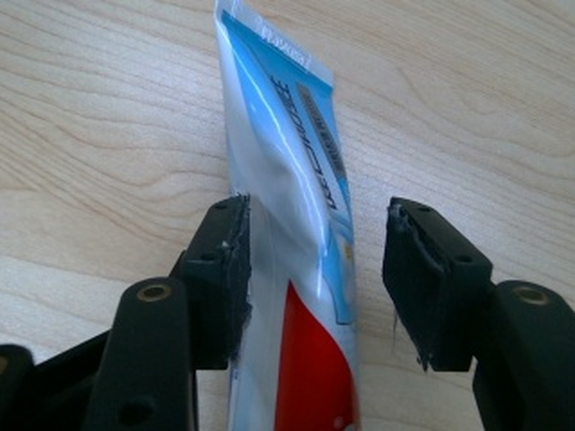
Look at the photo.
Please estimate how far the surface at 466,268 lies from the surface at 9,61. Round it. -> 6 in
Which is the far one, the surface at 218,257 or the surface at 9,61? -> the surface at 9,61
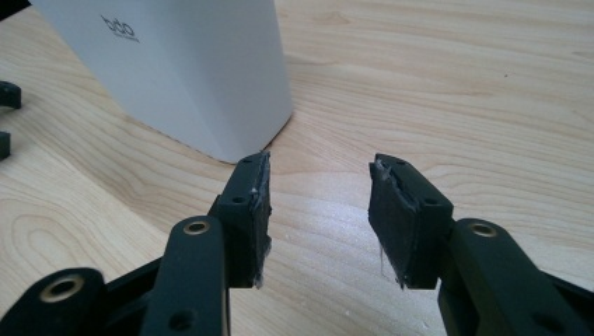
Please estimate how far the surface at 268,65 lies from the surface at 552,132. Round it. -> 7 in
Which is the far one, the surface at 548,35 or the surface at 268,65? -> the surface at 548,35
